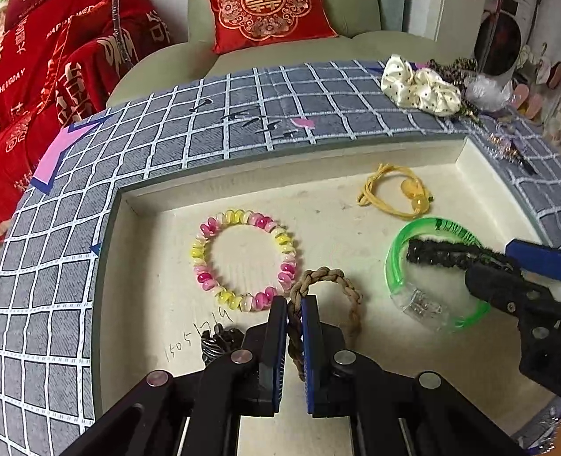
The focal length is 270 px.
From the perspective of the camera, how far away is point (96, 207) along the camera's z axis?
8.35 inches

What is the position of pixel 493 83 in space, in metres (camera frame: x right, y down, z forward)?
(0.282, -0.198, 0.243)

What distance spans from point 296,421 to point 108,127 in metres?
0.39

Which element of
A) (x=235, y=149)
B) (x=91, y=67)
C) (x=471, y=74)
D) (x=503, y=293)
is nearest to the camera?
(x=503, y=293)

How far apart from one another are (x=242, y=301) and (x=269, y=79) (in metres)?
0.29

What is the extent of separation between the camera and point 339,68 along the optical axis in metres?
0.34

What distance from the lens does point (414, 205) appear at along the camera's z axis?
0.581 feet

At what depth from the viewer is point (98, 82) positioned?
567mm

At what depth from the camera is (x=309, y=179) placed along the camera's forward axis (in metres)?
0.20

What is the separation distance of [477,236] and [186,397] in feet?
0.68

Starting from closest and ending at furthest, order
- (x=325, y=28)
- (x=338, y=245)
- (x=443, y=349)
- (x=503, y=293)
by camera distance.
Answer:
(x=503, y=293) < (x=443, y=349) < (x=338, y=245) < (x=325, y=28)

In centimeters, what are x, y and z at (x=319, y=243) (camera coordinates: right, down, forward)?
(2.5, 1.0, 17.0)

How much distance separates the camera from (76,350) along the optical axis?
136mm

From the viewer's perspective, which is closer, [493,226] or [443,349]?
[443,349]

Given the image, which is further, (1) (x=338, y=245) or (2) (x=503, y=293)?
(1) (x=338, y=245)

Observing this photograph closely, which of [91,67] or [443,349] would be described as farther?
[91,67]

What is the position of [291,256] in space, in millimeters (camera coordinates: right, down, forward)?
(6, 17, 161)

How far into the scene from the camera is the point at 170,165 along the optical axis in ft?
0.76

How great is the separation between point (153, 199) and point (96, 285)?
7.8cm

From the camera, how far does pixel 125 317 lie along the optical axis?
140 millimetres

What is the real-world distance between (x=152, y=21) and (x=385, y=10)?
107.1cm

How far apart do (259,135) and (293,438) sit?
9.34 inches

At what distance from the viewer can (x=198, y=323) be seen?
0.14m
